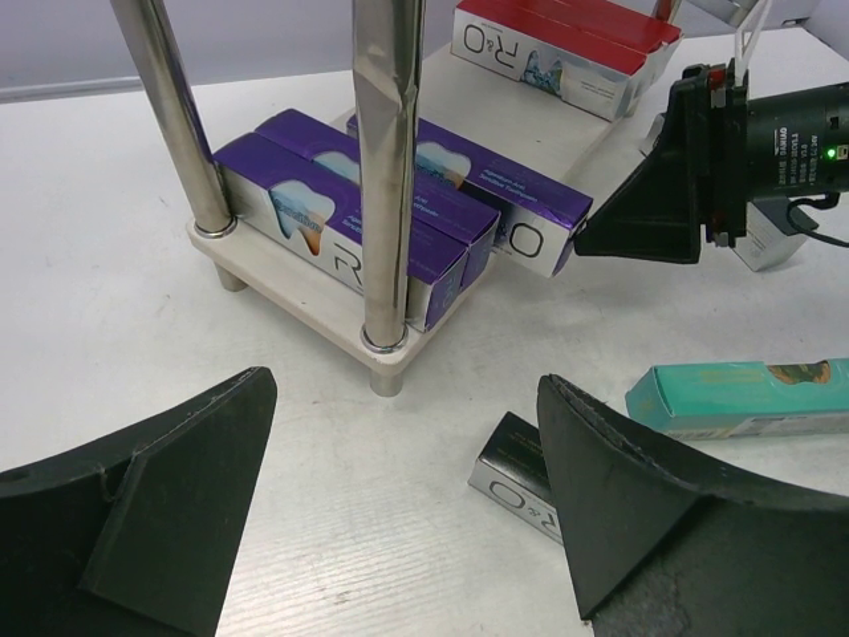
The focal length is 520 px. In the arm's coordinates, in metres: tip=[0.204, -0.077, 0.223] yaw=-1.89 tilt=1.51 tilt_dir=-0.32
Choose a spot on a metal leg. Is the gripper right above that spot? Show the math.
Metal leg: pixel (385, 385)
Going straight down, the gripper lands at: (392, 553)
Error right in the image: about -0.011 m
Error up in the image: about 0.105 m
Image right, in the arm's axes = (cos(yaw), sin(yaw)) = (cos(-1.89), sin(-1.89)) = (-0.314, -0.949)
Image up, in the arm's axes = (-sin(yaw), cos(yaw)) = (0.949, -0.314)
Move = error right * image right + error up * image up = -0.011 * (-0.314, -0.949) + 0.105 * (0.949, -0.314) = (0.103, -0.023) m
Goal = tip + move = (0.204, -0.077) + (0.103, -0.023) = (0.307, -0.100) m
Distance to move = sqrt(0.103^2 + (-0.023)^2) = 0.106 m
Lined up (within 0.02 m)? 0.106 >= 0.02, so no
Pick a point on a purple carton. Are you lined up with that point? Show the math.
Purple carton: pixel (296, 202)
Going straight down, the gripper lands at: (392, 553)
Error right in the image: about -0.073 m
Error up in the image: about 0.182 m
Image right, in the arm's axes = (cos(yaw), sin(yaw)) = (cos(-1.89), sin(-1.89)) = (-0.314, -0.949)
Image up, in the arm's axes = (-sin(yaw), cos(yaw)) = (0.949, -0.314)
Move = error right * image right + error up * image up = -0.073 * (-0.314, -0.949) + 0.182 * (0.949, -0.314) = (0.196, 0.012) m
Goal = tip + move = (0.204, -0.077) + (0.196, 0.012) = (0.400, -0.065) m
Distance to move = sqrt(0.196^2 + 0.012^2) = 0.196 m
Lined up (within 0.02 m)? 0.196 >= 0.02, so no
